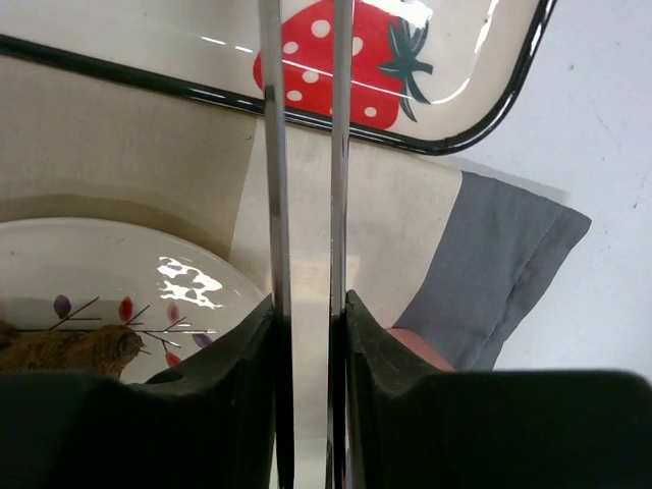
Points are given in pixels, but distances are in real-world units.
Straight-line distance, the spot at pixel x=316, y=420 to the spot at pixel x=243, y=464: two hundred ten millimetres.
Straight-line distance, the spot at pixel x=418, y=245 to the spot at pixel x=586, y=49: one hundred forty millimetres.
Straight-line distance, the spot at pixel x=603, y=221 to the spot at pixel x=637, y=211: twenty-nine millimetres.
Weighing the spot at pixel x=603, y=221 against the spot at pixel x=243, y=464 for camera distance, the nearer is the spot at pixel x=243, y=464.
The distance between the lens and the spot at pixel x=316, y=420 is two hundred seventy-two millimetres.
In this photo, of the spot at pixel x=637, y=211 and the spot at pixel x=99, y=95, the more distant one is the spot at pixel x=637, y=211.
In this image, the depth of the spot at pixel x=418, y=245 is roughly two hundred twenty-eight millimetres.
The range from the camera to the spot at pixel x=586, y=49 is two hundred seventeen millimetres.
